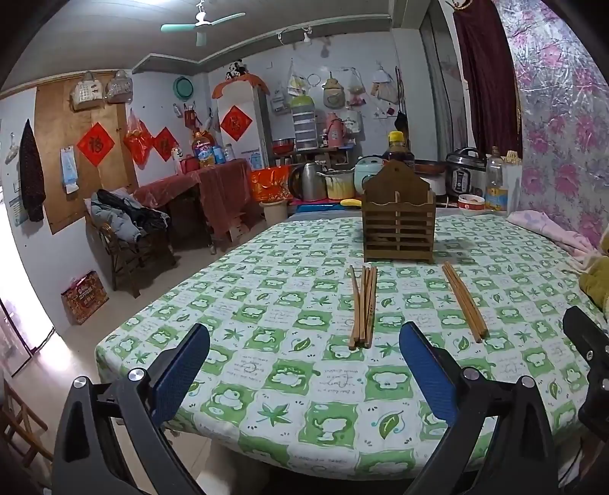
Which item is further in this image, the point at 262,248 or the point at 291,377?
the point at 262,248

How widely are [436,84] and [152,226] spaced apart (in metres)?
2.937

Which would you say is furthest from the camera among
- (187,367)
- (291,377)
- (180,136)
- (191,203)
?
(180,136)

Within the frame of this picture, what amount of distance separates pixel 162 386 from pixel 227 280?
0.328 metres

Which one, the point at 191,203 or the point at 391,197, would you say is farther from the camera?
the point at 191,203

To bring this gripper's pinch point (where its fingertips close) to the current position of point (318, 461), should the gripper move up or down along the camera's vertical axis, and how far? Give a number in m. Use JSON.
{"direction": "down", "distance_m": 0.092}

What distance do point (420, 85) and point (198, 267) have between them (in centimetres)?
275.7

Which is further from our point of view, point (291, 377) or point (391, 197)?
point (391, 197)

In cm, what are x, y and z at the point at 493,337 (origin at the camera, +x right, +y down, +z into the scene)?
(19.8, 8.2, 17.8)

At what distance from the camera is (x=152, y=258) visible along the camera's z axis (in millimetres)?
1993

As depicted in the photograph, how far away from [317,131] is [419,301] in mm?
2314

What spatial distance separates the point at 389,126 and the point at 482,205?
195.9 cm

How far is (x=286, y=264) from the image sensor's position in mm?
427

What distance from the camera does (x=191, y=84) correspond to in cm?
223.7

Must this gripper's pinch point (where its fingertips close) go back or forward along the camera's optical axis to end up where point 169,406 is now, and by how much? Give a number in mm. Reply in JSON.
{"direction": "back", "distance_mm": 68}

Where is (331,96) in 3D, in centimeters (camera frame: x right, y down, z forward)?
(28.5, -178.6, 210.6)

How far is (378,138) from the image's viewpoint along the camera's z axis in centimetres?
225.0

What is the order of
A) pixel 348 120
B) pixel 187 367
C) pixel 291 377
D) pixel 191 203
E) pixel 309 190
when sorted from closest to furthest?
pixel 187 367 < pixel 291 377 < pixel 309 190 < pixel 191 203 < pixel 348 120

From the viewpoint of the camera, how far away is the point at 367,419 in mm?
132

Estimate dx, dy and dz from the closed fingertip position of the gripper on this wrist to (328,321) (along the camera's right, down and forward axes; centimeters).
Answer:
(2.5, 3.4, 12.2)

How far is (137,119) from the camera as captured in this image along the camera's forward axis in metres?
1.678

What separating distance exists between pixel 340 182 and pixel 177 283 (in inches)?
54.29

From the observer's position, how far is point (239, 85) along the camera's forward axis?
2.013 meters

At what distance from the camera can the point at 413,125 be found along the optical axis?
1915mm

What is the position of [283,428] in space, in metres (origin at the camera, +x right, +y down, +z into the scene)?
(-0.015, 0.117, 0.131)

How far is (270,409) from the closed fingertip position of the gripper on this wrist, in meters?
0.083

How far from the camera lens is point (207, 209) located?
5.553ft
